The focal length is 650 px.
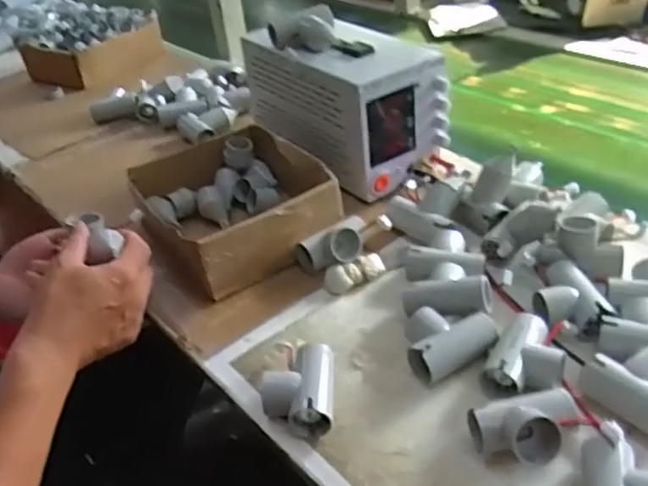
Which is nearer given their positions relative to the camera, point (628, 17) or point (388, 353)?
point (388, 353)

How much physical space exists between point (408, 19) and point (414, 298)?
0.99 meters

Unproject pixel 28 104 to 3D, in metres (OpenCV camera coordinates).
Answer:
(-0.578, -0.271, 1.261)

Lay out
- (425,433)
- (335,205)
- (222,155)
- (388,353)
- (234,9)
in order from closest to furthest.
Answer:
1. (425,433)
2. (388,353)
3. (335,205)
4. (222,155)
5. (234,9)

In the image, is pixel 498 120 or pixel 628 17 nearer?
pixel 498 120

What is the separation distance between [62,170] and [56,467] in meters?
0.43

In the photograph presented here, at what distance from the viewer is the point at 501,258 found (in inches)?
25.17

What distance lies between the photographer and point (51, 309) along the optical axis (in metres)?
0.52

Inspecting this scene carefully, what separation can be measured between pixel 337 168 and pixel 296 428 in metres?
0.36

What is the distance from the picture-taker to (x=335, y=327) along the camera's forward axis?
0.61 metres

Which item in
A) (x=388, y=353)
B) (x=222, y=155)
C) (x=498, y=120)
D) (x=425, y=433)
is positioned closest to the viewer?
(x=425, y=433)

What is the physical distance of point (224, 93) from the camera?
3.400 feet

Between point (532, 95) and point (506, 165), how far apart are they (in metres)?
0.37

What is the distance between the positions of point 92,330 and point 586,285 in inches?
16.98

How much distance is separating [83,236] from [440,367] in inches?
13.64

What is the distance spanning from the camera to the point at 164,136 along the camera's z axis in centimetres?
101.7

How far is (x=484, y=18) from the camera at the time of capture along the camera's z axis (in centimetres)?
126.7

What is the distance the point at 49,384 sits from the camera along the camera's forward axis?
0.51 meters

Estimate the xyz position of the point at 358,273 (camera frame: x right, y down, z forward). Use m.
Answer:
(0.035, 0.030, 0.648)

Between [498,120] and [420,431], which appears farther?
[498,120]

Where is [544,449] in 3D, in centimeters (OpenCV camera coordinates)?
(15.4, 14.4, 45.1)

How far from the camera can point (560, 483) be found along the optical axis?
0.45 metres

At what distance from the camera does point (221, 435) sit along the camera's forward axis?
0.99 metres
